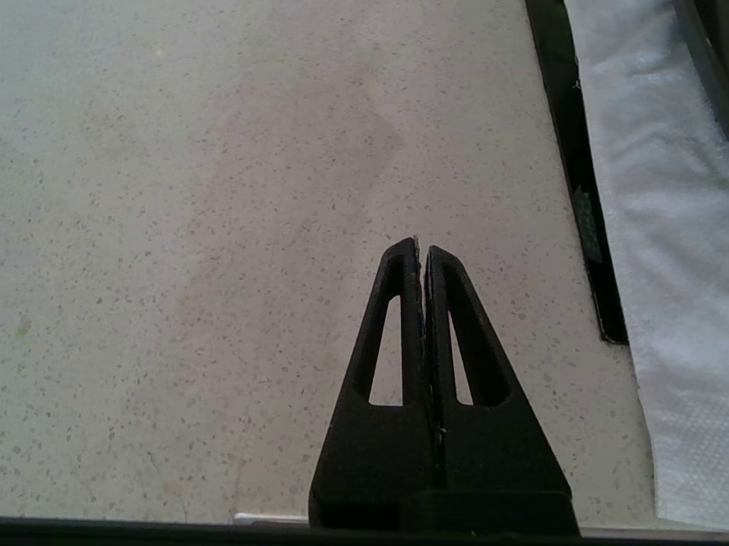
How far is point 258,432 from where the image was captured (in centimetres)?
29.2

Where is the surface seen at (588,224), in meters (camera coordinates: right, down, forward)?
(0.163, -0.036, 0.358)

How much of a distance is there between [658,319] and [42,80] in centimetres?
57.2

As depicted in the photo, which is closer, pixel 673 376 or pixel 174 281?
pixel 673 376

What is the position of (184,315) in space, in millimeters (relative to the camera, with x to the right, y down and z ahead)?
(-123, 29, 336)

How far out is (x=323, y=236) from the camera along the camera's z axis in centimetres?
36.6

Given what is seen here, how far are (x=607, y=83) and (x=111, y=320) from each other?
443mm

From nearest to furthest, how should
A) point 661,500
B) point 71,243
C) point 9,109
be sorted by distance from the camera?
point 661,500 → point 71,243 → point 9,109

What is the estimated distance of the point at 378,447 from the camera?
78 millimetres

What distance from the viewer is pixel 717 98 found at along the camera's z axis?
14.12 inches

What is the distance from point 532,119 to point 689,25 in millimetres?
136

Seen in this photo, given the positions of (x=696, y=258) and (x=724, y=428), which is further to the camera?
(x=696, y=258)

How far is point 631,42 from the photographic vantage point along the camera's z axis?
45.0 centimetres

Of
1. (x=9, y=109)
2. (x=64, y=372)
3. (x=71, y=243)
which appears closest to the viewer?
(x=64, y=372)

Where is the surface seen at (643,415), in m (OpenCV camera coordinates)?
(0.165, 0.085, 0.288)

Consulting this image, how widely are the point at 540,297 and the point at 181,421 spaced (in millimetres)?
244

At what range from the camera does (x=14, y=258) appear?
36.9 cm

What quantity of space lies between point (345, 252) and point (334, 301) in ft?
0.133

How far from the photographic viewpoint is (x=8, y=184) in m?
0.409

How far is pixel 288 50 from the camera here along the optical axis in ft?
1.615

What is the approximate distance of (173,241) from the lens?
0.369 metres

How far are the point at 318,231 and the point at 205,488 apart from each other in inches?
7.35

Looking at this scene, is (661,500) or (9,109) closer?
(661,500)
